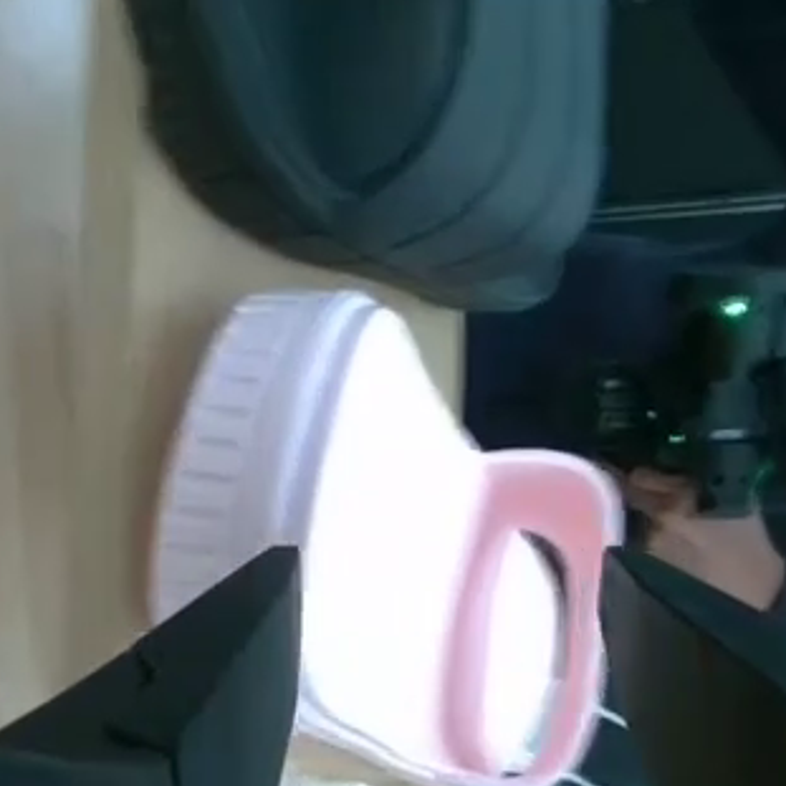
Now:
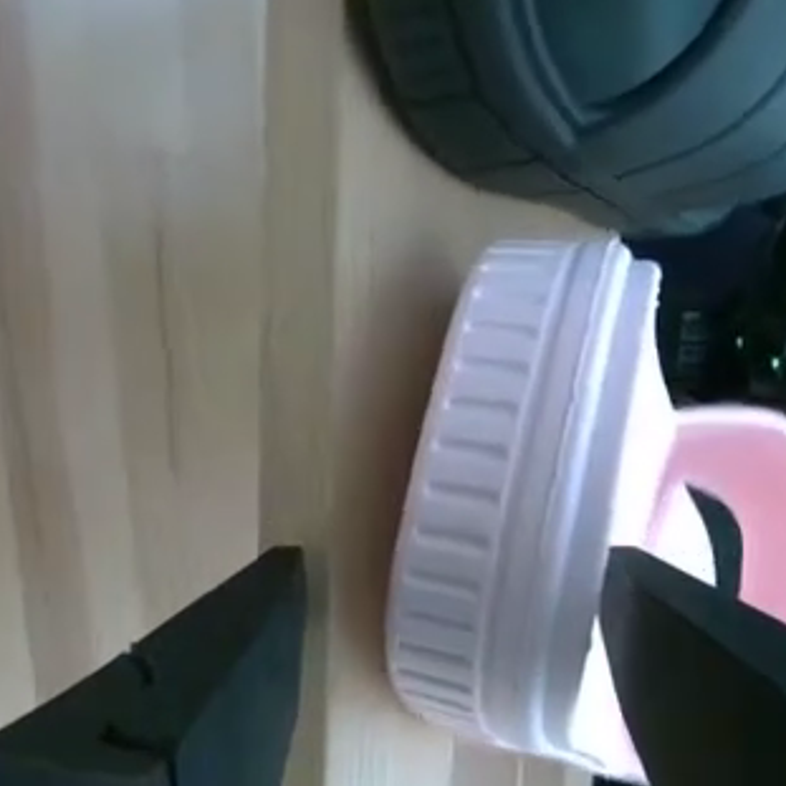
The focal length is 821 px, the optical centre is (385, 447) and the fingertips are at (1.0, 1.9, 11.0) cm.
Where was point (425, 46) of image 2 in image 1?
[191, 134]
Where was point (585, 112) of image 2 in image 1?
[340, 190]
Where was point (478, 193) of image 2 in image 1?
[286, 262]
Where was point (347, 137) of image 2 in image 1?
[144, 213]
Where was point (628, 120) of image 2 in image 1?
[373, 197]
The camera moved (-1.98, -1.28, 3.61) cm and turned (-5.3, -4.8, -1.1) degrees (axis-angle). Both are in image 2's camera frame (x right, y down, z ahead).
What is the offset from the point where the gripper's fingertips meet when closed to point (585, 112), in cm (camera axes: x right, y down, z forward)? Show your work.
Same point in image 1: (340, 190)
Lens distortion: small
Corrected for the turn = (340, 190) rotated by (5.3, 4.8, 1.1) degrees = (414, 104)
Disparity in x = 414 - 585 = -171 px
Pixels from centre = 414 - 385 = 29 px
Depth = (focal length * move right - pixels from centre * move ahead) / disparity = (821 * (-1.98) - 29 * 3.61) / (-171) = (-1625.58 - 104.69) / (-171) = -1730.27 / (-171) = 10.1 cm
Right of the camera = (x - centre x) * depth / focal length = (585 - 385) * 10.1 / 821 = 2.5 cm
Down from the camera = (y - centre y) * depth / focal length = (112 - 447) * 10.1 / 821 = -4.1 cm
Offset = (right, down, depth) - fingertips = (2.5, -4.1, 10.1) - (1.0, 1.9, 11.0) = (1.5, -6.0, -0.9) cm
Is that point where the fingertips would close? no
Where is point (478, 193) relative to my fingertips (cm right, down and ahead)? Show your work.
Same point in image 1: (286, 262)
Lens distortion: small
Corrected for the turn = (286, 262) rotated by (5.3, 4.8, 1.1) degrees = (358, 180)
Disparity in x = 358 - 478 = -120 px
Pixels from centre = 358 - 385 = -27 px
Depth = (focal length * move right - pixels from centre * move ahead) / disparity = (821 * (-1.98) - (-27) * 3.61) / (-120) = (-1625.58 - (-97.47)) / (-120) = -1528.11 / (-120) = 12.7 cm
Right of the camera = (x - centre x) * depth / focal length = (478 - 385) * 12.7 / 821 = 1.4 cm
Down from the camera = (y - centre y) * depth / focal length = (193 - 447) * 12.7 / 821 = -3.9 cm
Offset = (right, down, depth) - fingertips = (1.4, -3.9, 12.7) - (1.0, 1.9, 11.0) = (0.4, -5.8, 1.7) cm
Is that point where the fingertips would close? no
